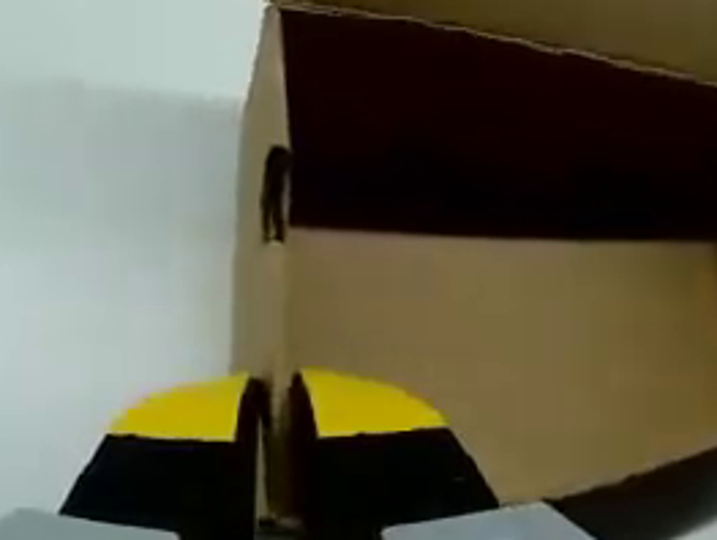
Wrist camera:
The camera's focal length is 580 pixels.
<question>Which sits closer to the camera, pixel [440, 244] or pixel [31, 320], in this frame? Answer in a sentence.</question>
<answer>Pixel [31, 320] sits closer.</answer>
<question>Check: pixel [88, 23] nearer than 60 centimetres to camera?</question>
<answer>yes</answer>
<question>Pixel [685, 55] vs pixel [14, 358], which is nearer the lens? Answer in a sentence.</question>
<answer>Pixel [14, 358] sits closer.</answer>
